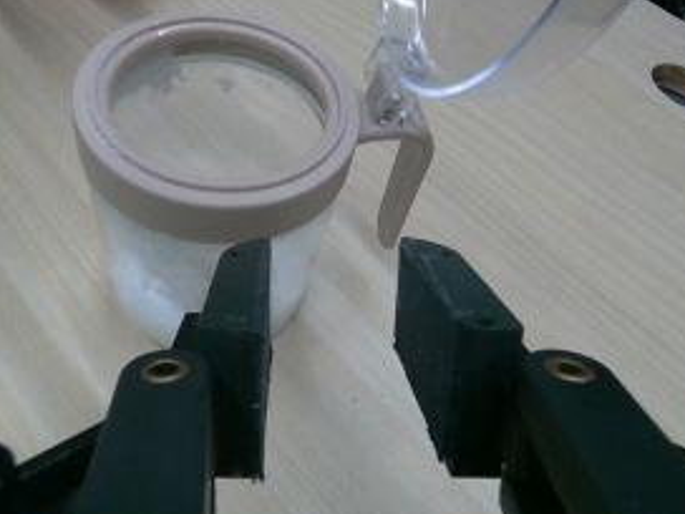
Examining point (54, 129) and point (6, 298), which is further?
point (54, 129)

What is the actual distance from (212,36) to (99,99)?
4.6cm

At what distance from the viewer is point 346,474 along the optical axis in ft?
0.62

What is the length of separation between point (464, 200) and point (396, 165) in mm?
100

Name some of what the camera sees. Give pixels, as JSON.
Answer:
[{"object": "jar", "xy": [212, 137]}]

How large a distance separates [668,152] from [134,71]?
31.2 cm

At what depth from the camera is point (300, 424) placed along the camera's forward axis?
19.6 centimetres

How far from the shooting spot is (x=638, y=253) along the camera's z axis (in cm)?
28.6

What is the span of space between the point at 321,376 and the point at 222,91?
0.11 m

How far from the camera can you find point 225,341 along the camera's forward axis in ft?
0.24

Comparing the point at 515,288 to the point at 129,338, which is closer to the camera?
the point at 129,338

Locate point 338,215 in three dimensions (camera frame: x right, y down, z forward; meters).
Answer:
(-0.002, -0.019, 0.254)

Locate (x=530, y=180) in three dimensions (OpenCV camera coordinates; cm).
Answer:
(9.8, -4.1, 29.8)

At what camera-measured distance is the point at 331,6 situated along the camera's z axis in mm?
347

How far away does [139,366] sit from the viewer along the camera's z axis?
6.9cm

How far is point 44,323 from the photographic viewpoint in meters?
0.19

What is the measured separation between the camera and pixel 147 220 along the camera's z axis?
135 millimetres

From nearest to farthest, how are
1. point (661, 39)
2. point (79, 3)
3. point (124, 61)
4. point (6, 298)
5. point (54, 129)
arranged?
point (124, 61)
point (6, 298)
point (54, 129)
point (79, 3)
point (661, 39)
